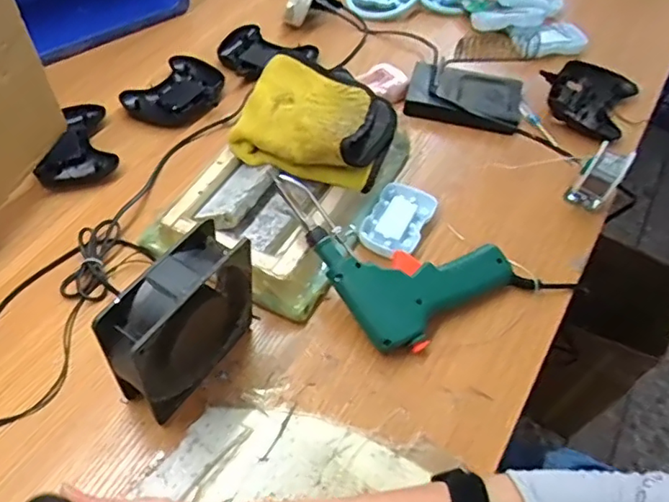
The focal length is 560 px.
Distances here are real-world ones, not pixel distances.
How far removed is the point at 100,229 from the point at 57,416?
0.611ft

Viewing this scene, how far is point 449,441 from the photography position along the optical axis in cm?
44.6

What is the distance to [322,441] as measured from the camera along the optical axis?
1.402 ft

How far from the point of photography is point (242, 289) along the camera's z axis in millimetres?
452

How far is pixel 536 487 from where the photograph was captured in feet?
1.124

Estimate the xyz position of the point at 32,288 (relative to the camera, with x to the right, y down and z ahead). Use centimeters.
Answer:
(-27.8, 3.4, 47.9)

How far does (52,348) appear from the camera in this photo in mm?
445

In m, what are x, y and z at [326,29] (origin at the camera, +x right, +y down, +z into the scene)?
(-0.016, -0.304, 0.801)

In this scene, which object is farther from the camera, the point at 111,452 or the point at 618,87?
the point at 618,87

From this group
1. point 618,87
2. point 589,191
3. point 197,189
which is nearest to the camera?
point 197,189

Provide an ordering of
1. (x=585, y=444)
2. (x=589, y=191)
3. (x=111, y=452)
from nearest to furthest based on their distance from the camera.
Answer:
1. (x=111, y=452)
2. (x=589, y=191)
3. (x=585, y=444)

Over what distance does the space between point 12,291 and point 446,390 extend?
39.2cm

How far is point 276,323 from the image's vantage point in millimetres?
494

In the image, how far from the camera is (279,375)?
0.460m

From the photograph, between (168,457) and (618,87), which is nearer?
(168,457)

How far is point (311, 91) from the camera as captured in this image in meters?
0.604

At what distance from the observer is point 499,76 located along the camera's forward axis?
73.8 cm

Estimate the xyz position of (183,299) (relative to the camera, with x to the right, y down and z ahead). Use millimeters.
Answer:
(-99, 32, 354)

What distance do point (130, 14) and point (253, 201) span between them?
0.469 metres

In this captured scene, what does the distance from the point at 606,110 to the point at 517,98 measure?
0.351 feet

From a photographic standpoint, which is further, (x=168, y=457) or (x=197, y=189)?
(x=197, y=189)

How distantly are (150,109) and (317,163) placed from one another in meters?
0.245

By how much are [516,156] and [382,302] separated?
0.963 feet
